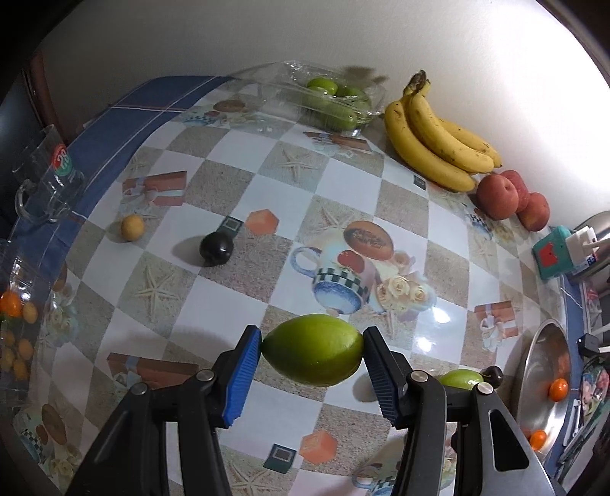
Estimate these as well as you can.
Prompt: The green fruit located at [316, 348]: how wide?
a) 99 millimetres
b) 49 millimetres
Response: b

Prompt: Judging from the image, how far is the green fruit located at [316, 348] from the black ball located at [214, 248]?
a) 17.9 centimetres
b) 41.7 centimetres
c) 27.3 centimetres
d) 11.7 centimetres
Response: d

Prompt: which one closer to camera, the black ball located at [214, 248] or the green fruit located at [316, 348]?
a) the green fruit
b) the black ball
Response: a

